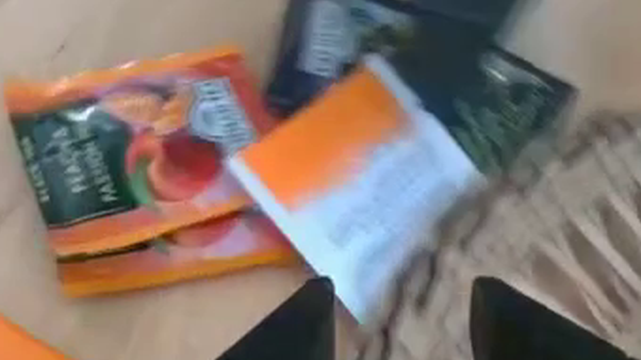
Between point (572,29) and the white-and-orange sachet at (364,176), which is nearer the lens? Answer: white-and-orange sachet at (364,176)
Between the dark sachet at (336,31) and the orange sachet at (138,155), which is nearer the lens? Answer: orange sachet
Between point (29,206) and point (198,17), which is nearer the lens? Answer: point (29,206)
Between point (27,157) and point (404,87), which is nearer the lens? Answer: point (27,157)
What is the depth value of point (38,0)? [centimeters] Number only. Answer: 20.6
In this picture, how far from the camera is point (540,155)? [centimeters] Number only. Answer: 21.4
